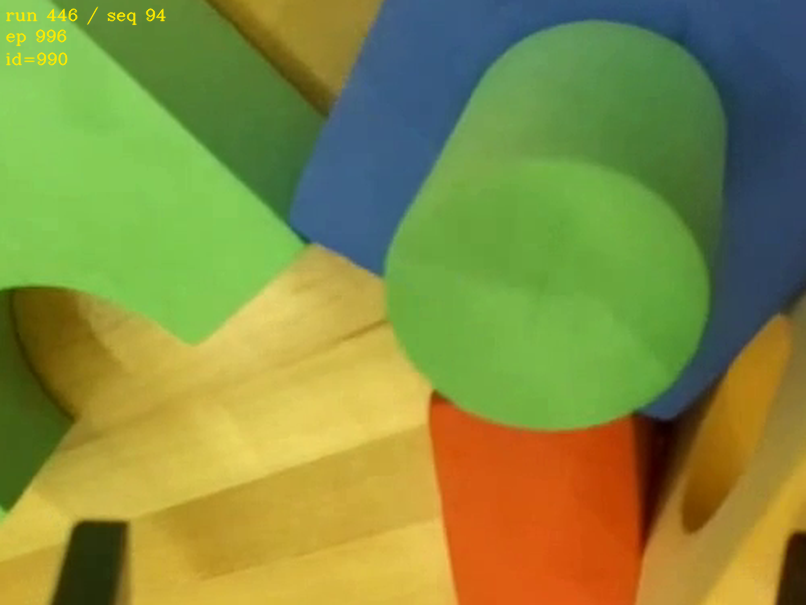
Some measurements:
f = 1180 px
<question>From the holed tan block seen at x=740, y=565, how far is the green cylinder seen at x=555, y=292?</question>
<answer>5.7cm</answer>
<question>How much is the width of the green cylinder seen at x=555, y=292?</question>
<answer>3.6cm</answer>
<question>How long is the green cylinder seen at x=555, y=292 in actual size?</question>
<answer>5.6cm</answer>
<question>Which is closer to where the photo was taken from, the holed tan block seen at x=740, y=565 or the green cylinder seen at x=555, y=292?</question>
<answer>the green cylinder</answer>
